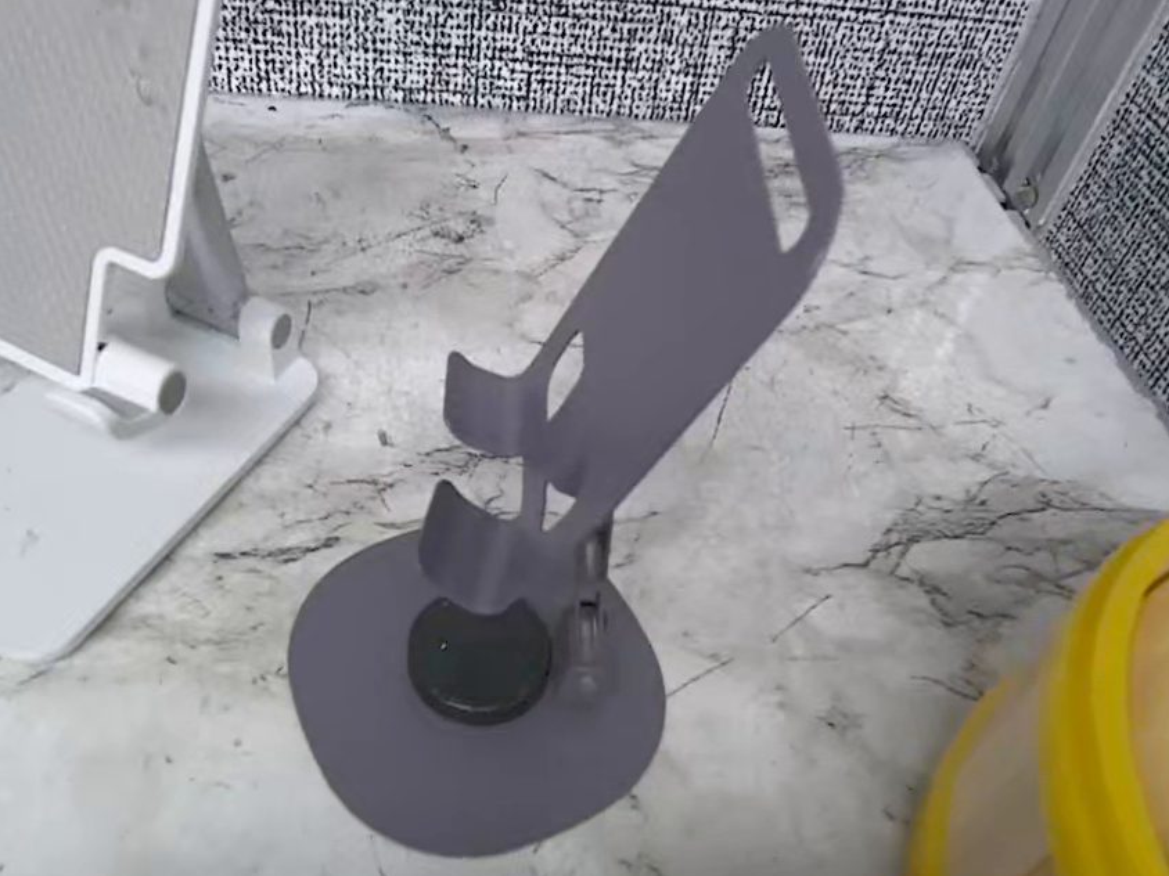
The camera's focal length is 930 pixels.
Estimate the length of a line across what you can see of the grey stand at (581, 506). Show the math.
True span: about 14.3 cm
Endpoints: (386, 834), (819, 108)
Span in the image = sqrt((819 - 386)^2 + (834 - 108)^2) = 845 px
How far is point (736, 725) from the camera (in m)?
0.211
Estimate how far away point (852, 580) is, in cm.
24.3
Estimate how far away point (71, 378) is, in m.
0.199
